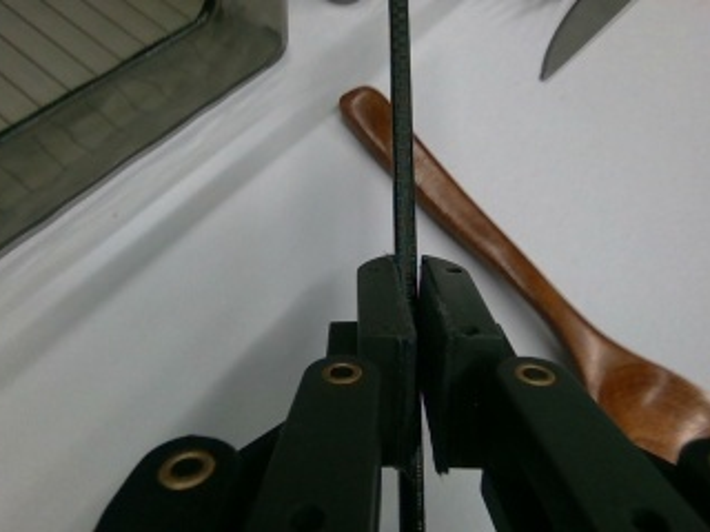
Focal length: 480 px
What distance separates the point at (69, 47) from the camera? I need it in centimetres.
The range from the camera to the point at (69, 47) is 17.0 centimetres.
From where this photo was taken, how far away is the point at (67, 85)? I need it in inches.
The point at (67, 85) is at a depth of 6.4 inches.
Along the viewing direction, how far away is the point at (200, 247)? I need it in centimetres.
The depth of the point at (200, 247) is 14.6 centimetres.
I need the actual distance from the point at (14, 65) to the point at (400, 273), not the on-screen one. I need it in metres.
The segment joining the point at (14, 65) and the point at (400, 273) has a length of 0.156 metres.
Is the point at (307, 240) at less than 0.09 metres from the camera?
No.
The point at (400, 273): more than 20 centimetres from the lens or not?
No.
